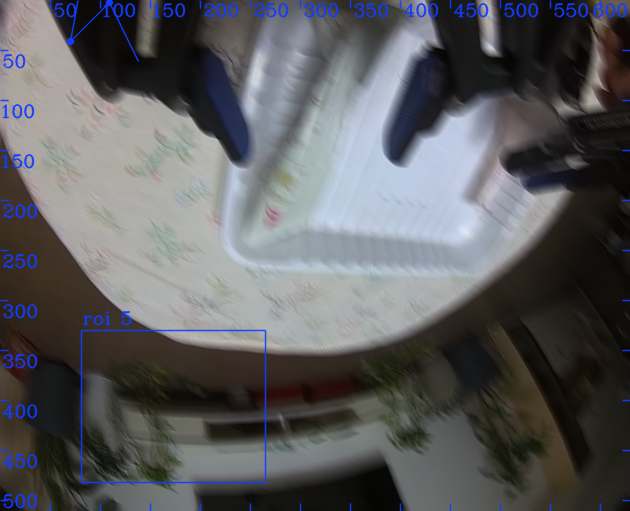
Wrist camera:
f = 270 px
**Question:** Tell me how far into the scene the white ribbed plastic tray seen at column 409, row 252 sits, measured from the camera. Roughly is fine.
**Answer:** The estimated depth of the white ribbed plastic tray seen at column 409, row 252 from the camera is 227 mm.

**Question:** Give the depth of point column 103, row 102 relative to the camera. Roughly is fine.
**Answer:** The distance between the lens and point column 103, row 102 is 101 mm.

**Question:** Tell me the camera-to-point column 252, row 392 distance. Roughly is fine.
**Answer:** From the viewpoint of this photo, point column 252, row 392 is 1800 mm away.

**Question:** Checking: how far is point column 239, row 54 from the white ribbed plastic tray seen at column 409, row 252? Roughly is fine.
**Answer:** A straight line from point column 239, row 54 to the white ribbed plastic tray seen at column 409, row 252 would be 198 mm long.

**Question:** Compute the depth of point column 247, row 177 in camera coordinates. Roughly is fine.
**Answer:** In this image, the depth of point column 247, row 177 is roughly 147 mm.

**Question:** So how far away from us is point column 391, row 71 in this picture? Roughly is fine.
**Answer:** The camera sees point column 391, row 71 at a depth of 133 mm.

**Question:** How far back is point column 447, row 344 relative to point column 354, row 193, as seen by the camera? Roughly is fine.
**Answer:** The additional distance from the camera to point column 447, row 344, beyond point column 354, row 193, is 1964 mm.

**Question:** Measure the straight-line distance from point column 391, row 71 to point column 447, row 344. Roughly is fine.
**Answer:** The estimated distance from point column 447, row 344 to point column 391, row 71 is 2509 mm.

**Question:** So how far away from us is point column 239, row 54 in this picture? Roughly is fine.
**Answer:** From where the picture was taken, point column 239, row 54 is about 109 mm away.

